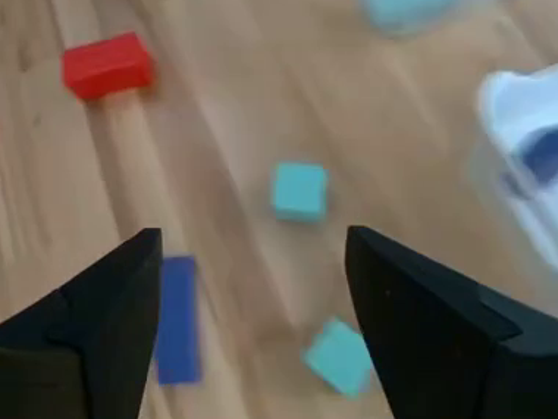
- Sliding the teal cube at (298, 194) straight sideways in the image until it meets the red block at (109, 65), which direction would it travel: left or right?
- Left
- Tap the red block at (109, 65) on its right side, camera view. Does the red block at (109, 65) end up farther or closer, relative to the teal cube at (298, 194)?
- Farther
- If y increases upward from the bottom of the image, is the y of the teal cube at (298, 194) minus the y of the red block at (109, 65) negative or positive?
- Negative
